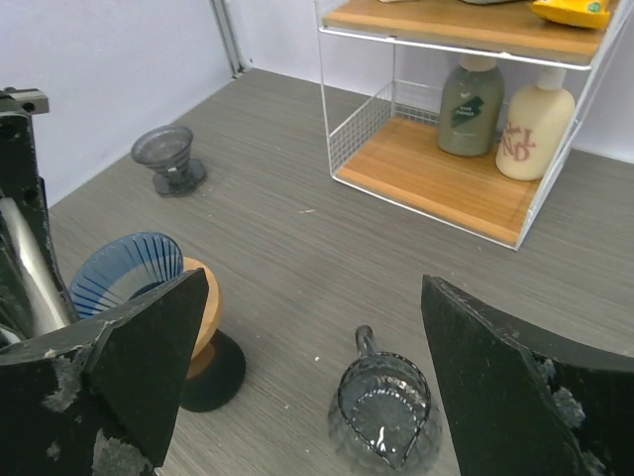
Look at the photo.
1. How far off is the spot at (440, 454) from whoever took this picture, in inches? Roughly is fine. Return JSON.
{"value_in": 15}
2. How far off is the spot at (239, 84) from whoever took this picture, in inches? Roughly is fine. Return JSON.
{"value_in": 36}
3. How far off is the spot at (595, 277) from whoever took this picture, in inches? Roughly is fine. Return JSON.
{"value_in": 18}
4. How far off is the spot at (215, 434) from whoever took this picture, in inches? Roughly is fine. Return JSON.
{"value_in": 16}
